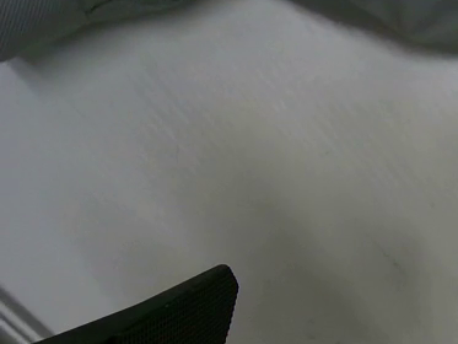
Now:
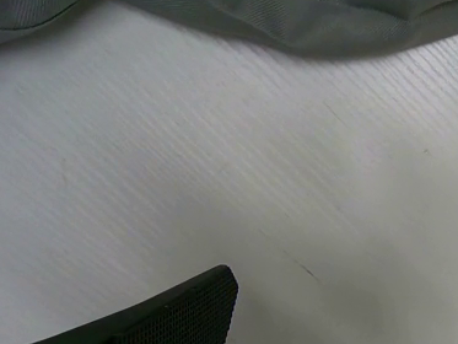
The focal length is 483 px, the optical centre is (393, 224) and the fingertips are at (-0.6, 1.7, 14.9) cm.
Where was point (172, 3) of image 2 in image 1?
out of view
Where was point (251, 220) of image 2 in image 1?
[340, 204]
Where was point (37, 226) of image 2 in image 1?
[148, 191]
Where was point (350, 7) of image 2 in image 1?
out of view
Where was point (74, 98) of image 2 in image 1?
[195, 73]
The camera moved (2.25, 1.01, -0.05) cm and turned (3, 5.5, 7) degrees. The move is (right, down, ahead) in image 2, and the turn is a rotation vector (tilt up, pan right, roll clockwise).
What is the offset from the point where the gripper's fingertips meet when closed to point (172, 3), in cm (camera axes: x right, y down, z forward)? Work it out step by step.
Match in image 1: out of view, so can't triangulate
Depth ~ 19.1 cm
Right of the camera ~ -8.9 cm
Down from the camera ~ -8.9 cm
From the fingertips = (right, down, depth) - fingertips = (-8.9, -8.9, 19.1) - (-0.6, 1.7, 14.9) = (-8.3, -10.6, 4.2) cm
Between the fingers? no
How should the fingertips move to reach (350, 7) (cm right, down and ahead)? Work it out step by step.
Match in image 1: out of view, so can't triangulate
Depth ~ 20.0 cm
Right of the camera = (x - centre x) * depth / focal length = (350 - 393) * 20.0 / 483 = -1.8 cm
Down from the camera = (y - centre y) * depth / focal length = (7 - 224) * 20.0 / 483 = -9.0 cm
From the fingertips = (right, down, depth) - fingertips = (-1.8, -9.0, 20.0) - (-0.6, 1.7, 14.9) = (-1.2, -10.7, 5.1) cm
Between the fingers? no
